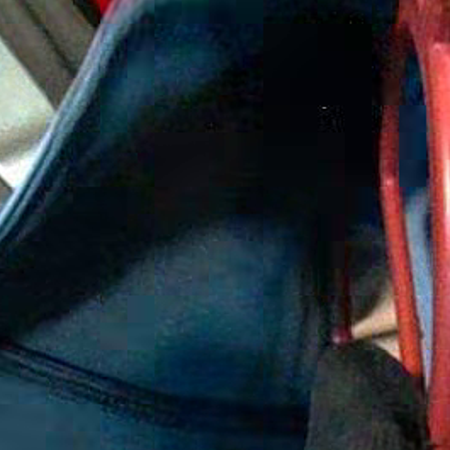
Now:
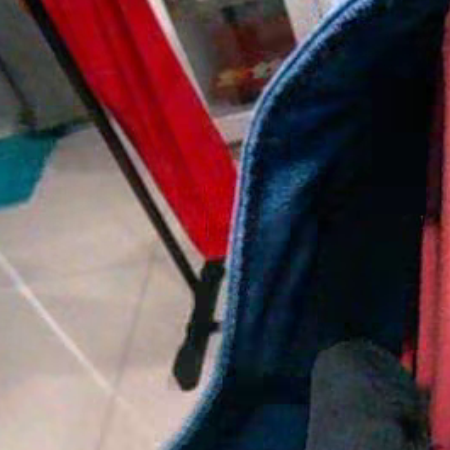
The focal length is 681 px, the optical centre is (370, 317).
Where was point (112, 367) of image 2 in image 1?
hidden
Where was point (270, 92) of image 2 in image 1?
moved
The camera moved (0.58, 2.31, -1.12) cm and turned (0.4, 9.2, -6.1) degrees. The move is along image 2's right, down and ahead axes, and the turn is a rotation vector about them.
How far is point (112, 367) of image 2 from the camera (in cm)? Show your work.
Same point in image 1: hidden, so can't triangulate
Estimated depth ≈ 109.9 cm
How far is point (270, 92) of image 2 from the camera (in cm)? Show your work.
Same point in image 1: it moved, so can't triangulate
Estimated depth ≈ 10.5 cm
